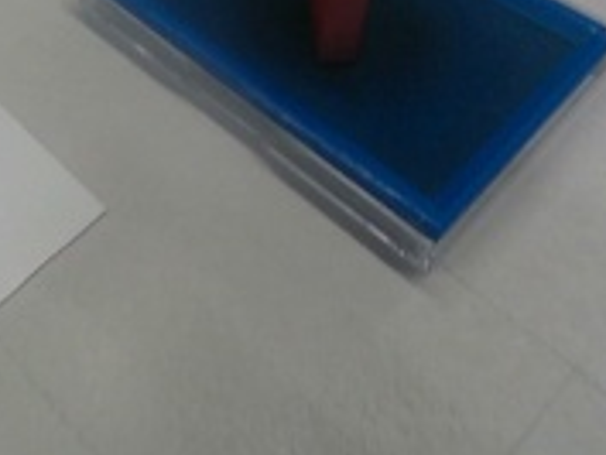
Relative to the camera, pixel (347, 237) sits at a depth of 195 millimetres.
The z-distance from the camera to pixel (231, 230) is 195 millimetres.
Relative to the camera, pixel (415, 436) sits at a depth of 175 millimetres.
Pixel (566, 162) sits 210 millimetres from the camera.
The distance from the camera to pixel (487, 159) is 191 millimetres.
